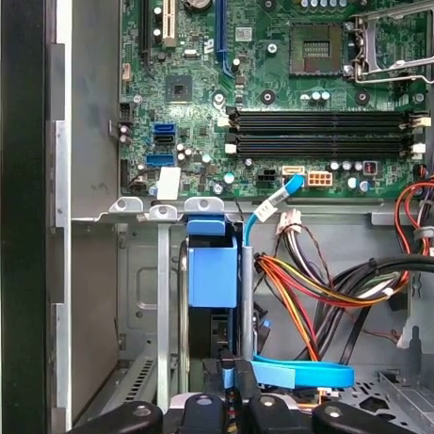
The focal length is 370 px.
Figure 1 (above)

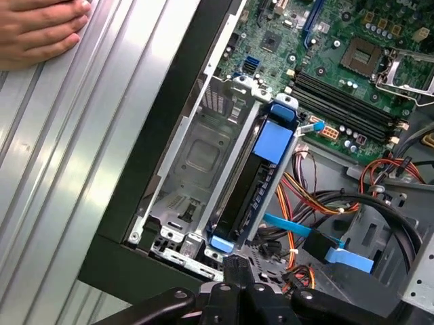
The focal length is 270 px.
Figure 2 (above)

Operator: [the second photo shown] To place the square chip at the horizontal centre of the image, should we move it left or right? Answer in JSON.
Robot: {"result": "left"}
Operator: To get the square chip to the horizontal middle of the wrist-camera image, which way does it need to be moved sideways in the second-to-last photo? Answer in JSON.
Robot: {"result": "left"}
